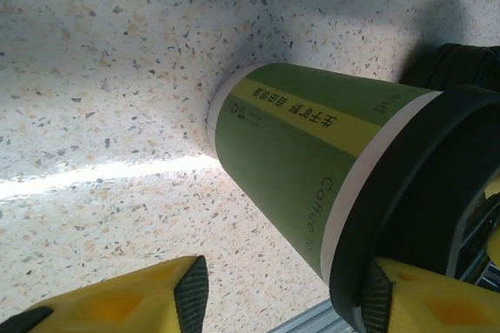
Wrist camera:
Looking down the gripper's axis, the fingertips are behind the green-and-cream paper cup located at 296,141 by 3.3 centimetres.
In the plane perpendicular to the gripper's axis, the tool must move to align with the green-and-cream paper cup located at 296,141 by 0.4 centimetres to the right and 2.5 centimetres up.
